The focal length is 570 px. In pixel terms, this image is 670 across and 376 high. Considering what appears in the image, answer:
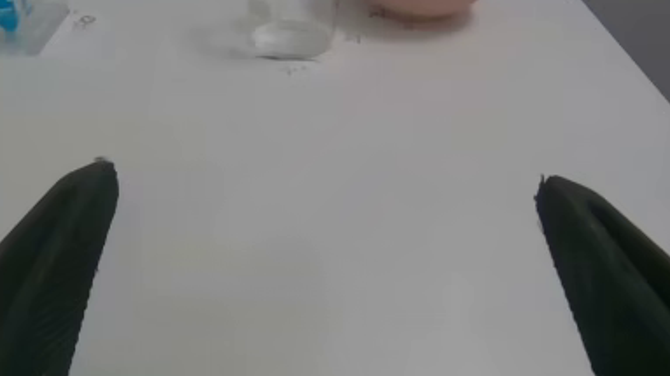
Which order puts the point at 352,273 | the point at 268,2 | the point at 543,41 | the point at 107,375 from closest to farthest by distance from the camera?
the point at 107,375
the point at 352,273
the point at 268,2
the point at 543,41

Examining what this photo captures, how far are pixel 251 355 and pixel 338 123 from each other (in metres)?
0.19

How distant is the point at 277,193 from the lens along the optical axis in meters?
0.33

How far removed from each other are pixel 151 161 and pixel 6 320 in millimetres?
280

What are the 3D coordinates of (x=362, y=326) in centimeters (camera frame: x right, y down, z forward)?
(1.3, 6.5, 26.7)

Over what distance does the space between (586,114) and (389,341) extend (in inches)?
10.21

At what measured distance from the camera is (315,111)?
1.317 ft

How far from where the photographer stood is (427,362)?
10.04 inches

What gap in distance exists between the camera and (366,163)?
1.183ft

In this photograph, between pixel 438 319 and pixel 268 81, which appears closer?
pixel 438 319

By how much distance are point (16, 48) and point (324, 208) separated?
0.30 meters

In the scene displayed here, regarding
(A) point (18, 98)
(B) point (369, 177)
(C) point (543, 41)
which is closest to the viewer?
(B) point (369, 177)

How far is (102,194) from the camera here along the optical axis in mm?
110

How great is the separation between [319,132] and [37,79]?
21.5 cm

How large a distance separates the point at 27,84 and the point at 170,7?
0.533ft

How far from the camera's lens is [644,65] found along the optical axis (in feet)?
2.46

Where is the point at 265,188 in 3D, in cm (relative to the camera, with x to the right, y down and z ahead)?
(-4.2, 0.0, 33.4)

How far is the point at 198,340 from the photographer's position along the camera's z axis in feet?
0.82

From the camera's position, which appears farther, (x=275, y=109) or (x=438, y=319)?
(x=275, y=109)

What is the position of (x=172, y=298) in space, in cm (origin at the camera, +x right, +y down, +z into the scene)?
(-7.9, 5.3, 26.7)

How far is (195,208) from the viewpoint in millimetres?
316

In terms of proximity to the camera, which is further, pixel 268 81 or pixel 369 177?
pixel 268 81

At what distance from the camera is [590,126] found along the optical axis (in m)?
0.42
